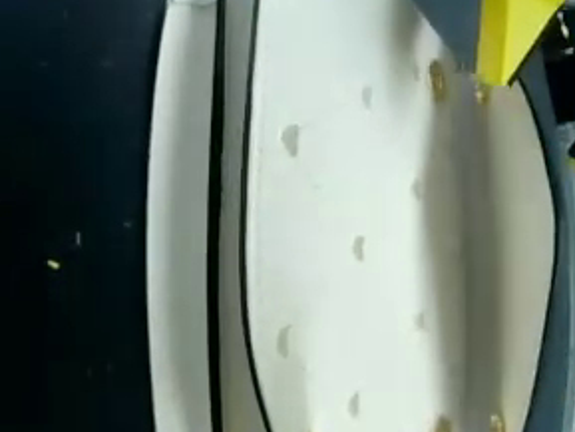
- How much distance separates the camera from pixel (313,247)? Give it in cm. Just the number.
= 10.8
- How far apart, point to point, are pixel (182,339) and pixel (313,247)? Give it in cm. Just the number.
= 5.6
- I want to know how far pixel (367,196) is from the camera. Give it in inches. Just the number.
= 5.1
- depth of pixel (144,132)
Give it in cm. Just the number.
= 13.0
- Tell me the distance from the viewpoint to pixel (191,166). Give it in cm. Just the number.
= 14.3
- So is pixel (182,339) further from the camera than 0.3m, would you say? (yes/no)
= No.
